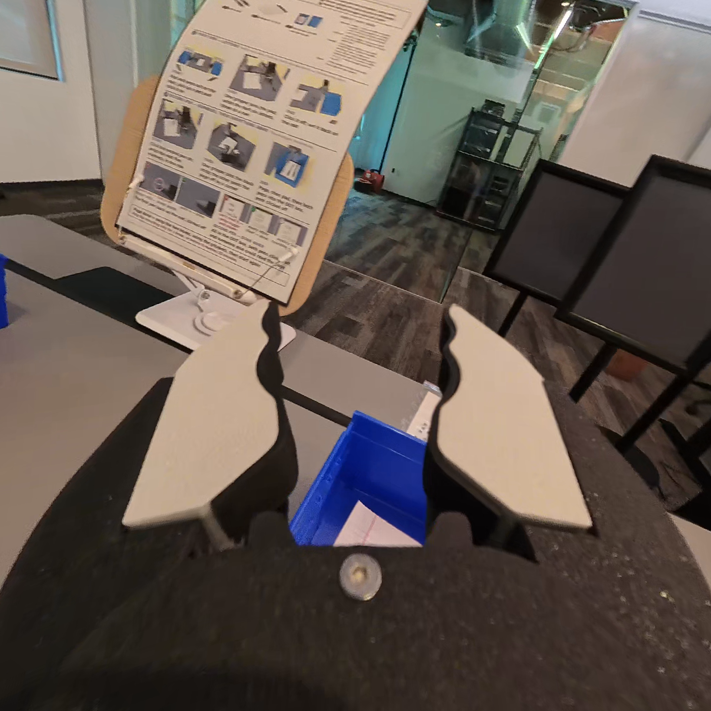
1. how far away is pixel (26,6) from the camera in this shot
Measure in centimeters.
220.3 cm
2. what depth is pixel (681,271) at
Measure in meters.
0.578 m
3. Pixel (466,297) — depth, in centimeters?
319.8 cm
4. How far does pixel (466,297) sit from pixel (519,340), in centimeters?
71.2 cm
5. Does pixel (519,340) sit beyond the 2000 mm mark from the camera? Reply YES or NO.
YES
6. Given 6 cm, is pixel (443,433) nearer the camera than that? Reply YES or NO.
NO
